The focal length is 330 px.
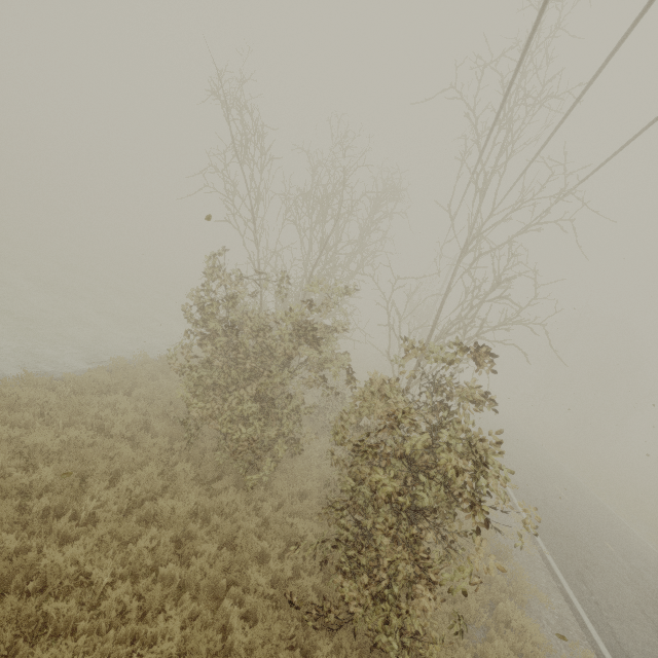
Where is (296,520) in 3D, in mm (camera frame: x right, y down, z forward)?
(-762, 4512, 7742)

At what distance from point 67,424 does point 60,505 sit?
2901mm

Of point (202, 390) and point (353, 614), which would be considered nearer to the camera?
point (353, 614)

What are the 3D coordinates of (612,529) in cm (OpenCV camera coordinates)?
(1333, 946, 1548)

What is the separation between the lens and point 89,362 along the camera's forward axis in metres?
12.4

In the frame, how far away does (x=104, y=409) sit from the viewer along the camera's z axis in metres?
9.38

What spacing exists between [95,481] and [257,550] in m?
3.72

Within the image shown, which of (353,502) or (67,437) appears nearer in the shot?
(353,502)

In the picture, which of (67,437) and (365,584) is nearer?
(365,584)

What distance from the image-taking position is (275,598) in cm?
622

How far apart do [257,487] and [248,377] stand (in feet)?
9.96

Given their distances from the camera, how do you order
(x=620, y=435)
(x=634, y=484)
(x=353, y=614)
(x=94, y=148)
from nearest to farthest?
(x=353, y=614)
(x=634, y=484)
(x=620, y=435)
(x=94, y=148)

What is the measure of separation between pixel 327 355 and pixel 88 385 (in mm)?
7363

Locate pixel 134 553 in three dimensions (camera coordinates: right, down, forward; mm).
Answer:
(-3347, 3859, 5652)

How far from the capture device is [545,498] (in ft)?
52.7

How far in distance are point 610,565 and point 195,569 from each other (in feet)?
47.9

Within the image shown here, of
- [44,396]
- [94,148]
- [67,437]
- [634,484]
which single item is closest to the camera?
[67,437]

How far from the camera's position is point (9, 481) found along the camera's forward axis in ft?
19.1

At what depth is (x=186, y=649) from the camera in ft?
15.5

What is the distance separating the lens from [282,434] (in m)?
8.66

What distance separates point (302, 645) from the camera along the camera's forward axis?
545 cm
